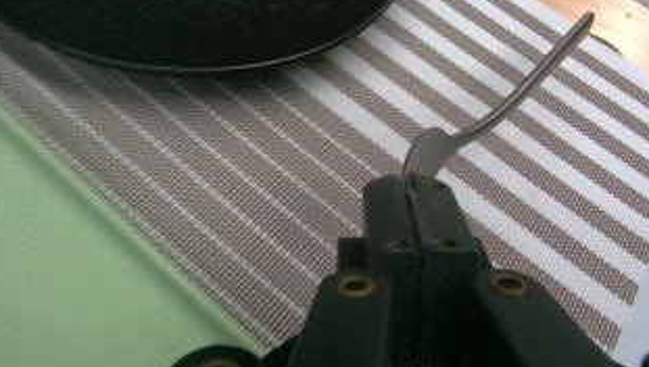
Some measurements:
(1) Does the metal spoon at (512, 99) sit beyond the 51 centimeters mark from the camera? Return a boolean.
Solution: false
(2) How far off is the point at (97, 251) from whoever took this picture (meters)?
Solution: 0.155 meters
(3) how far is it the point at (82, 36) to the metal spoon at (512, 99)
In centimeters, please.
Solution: 18.4 centimeters
